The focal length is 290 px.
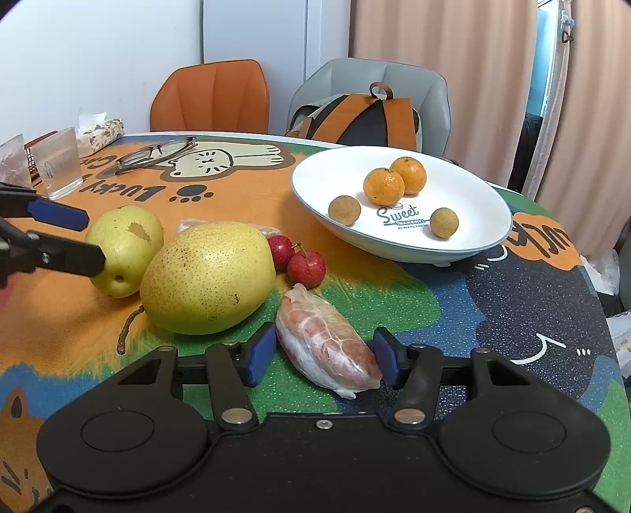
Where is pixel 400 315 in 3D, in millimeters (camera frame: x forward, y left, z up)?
(186, -50, -36)

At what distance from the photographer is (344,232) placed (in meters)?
0.195

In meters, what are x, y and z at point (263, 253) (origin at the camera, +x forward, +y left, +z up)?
(0.156, 0.032, 0.004)

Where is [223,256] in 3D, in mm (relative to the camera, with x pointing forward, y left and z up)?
(141, 50, 2)

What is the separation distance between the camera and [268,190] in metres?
0.315

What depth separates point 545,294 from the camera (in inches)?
7.99

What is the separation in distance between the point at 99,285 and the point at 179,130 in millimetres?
1042

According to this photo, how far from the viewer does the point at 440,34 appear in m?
0.994

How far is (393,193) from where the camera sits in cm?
26.6

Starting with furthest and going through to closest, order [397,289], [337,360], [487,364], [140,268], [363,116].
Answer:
1. [363,116]
2. [397,289]
3. [140,268]
4. [337,360]
5. [487,364]

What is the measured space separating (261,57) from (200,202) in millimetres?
959

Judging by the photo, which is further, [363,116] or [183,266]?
[363,116]

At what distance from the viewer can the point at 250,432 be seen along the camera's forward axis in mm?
52

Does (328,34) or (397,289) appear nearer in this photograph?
(397,289)

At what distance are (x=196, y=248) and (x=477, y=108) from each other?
4.808 ft

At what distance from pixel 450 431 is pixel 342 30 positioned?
1459mm

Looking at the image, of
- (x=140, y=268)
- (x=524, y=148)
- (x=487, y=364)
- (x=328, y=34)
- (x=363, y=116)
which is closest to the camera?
(x=487, y=364)

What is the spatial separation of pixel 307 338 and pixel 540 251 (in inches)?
10.65

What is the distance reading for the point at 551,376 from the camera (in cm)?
14.1

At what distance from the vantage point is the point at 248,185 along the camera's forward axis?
1.064ft

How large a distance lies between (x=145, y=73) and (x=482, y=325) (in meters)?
1.216

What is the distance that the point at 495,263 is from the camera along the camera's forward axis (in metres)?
0.233

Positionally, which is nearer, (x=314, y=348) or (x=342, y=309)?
(x=314, y=348)
